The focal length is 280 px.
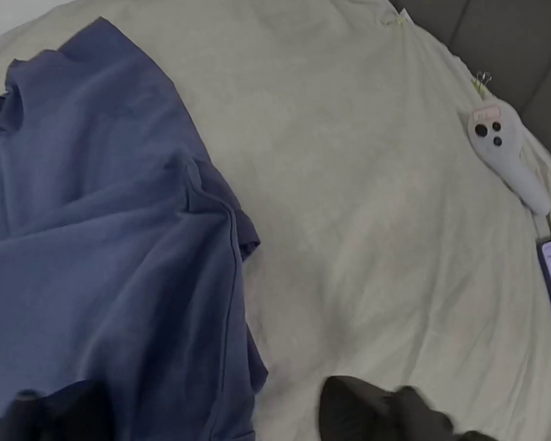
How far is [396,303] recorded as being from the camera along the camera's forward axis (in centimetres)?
15.4

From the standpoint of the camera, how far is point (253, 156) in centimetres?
19.0

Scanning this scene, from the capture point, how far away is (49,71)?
0.623 ft

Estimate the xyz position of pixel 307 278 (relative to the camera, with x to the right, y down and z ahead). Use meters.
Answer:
(0.018, 0.032, 0.154)

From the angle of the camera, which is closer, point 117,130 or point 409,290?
point 409,290

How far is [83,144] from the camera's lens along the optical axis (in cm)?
16.9

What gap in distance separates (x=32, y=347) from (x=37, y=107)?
206 millimetres

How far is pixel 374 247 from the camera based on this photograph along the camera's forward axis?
0.170m

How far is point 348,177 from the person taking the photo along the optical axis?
0.633 feet

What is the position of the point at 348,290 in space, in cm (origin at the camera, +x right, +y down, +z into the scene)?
(4.3, 3.8, 15.4)

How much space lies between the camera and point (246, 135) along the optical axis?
0.651ft

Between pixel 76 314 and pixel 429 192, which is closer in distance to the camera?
pixel 76 314

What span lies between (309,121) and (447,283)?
0.156 m

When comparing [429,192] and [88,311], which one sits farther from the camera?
[429,192]

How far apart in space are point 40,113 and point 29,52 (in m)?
0.288

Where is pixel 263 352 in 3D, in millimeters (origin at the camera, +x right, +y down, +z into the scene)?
(-5, 66, 130)

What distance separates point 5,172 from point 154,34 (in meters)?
0.248

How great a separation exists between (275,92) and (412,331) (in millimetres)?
207

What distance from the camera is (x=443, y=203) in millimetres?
200

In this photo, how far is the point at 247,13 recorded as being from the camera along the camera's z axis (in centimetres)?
33.7

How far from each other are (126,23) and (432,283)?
0.484m
